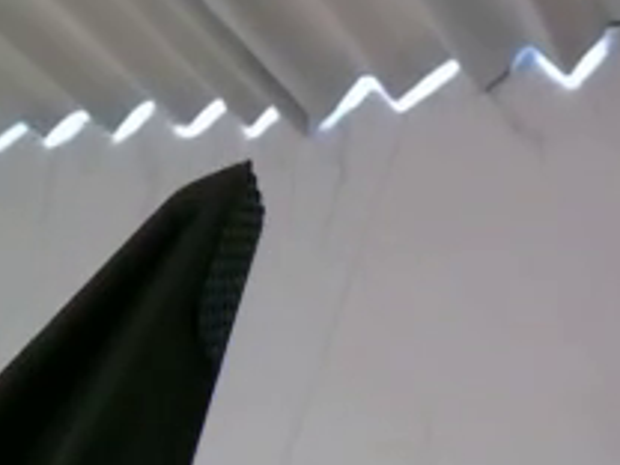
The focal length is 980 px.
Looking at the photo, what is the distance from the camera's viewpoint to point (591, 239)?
4.511 feet

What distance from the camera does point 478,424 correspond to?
1.31m

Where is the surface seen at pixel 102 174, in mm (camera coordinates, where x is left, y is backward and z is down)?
(401, -2138, -120)

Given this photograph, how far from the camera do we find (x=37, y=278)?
205.9cm

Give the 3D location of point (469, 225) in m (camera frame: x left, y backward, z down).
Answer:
(-0.255, -1.521, -0.012)

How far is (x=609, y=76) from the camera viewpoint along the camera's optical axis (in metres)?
1.53

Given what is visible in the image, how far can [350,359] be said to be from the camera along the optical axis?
1.50m

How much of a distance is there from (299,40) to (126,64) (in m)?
0.40

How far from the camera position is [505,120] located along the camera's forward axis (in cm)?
160.9

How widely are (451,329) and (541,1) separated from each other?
0.53 metres

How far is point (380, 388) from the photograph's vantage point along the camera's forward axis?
1438 millimetres

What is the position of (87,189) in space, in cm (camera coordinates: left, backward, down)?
(42.9, -213.7, -8.9)

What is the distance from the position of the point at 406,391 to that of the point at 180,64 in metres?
0.85

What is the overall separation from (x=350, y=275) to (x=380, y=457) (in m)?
0.34

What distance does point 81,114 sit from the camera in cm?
224.3

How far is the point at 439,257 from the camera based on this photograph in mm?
1520
